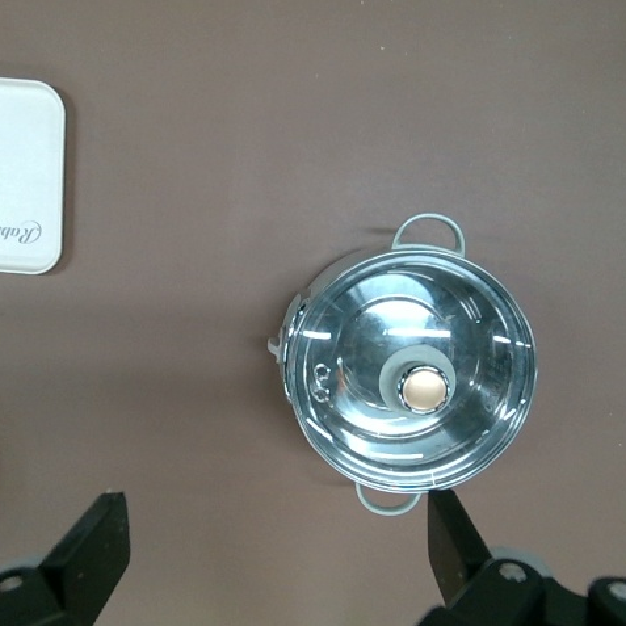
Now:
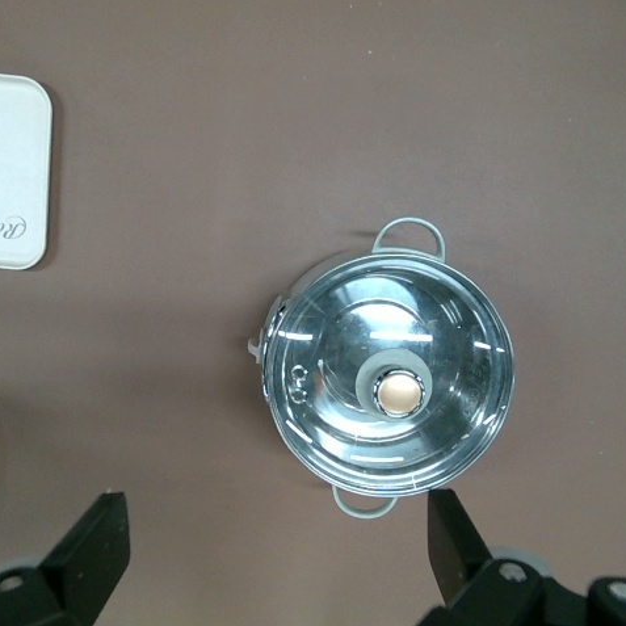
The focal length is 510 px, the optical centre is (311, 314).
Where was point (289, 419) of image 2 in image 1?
[311, 418]
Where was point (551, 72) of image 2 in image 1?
[565, 64]
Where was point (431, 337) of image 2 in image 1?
[450, 333]
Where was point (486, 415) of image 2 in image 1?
[508, 409]
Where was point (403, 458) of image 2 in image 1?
[425, 454]
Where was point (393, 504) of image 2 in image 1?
[416, 500]
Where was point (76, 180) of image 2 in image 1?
[90, 183]
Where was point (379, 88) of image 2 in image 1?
[393, 84]
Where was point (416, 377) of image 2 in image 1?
[440, 373]
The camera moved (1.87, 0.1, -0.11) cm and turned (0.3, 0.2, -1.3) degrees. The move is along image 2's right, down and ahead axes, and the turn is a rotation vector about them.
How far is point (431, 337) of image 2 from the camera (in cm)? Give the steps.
In image 1: (450, 333)
Lens distortion: small
With the camera's turn undone = (450, 333) rotated by (-0.3, -0.2, 1.3) degrees = (448, 339)
Parallax in x = 448 - 431 = 17 px
Pixels from centre = 448 - 311 = 137 px
Depth = (focal length * move right - pixels from centre * move ahead) / parallax = (510 * 1.87 - 137 * (-0.11)) / 17 = (953.7 - (-15.07)) / 17 = 968.77 / 17 = 57.0 cm
